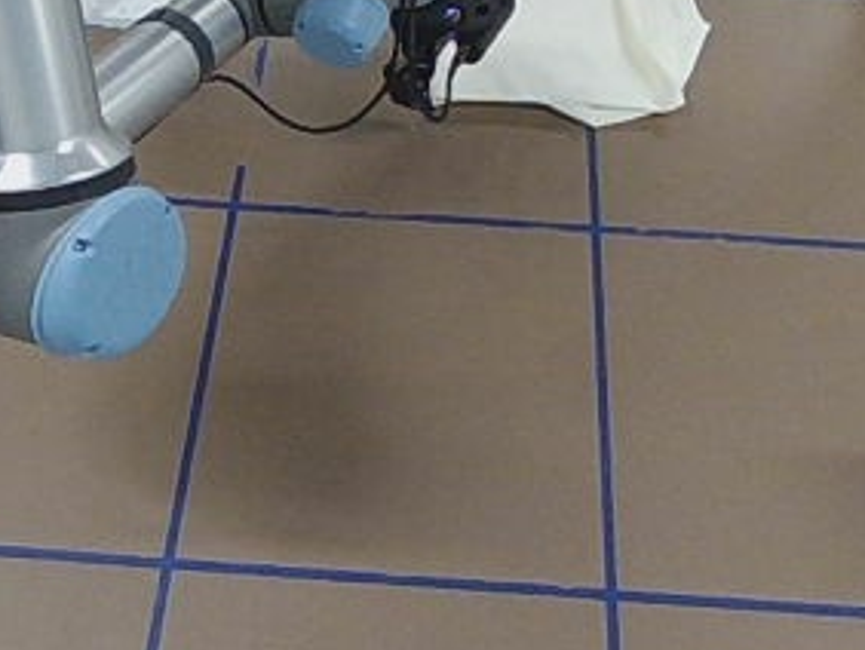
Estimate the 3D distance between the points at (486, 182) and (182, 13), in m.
0.422
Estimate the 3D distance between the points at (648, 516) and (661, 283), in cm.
26.2
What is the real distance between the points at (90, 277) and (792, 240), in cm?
82.2
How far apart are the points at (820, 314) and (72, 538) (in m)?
0.778
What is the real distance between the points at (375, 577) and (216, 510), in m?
0.162
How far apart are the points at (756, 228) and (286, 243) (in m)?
0.514
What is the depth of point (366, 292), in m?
1.191
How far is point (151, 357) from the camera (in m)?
1.148
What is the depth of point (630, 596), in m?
1.005
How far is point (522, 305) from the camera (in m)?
1.182
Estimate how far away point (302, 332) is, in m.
1.162
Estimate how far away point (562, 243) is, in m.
1.229
